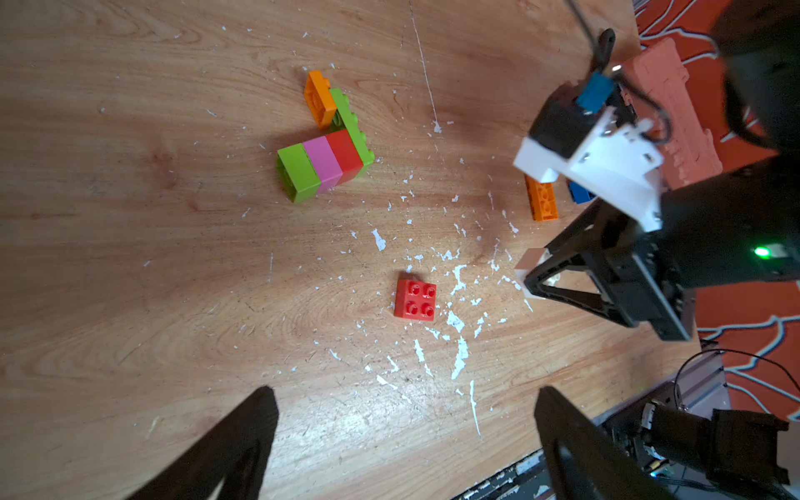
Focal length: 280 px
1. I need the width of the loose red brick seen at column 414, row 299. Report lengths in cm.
3.7cm
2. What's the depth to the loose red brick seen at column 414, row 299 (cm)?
24.9cm
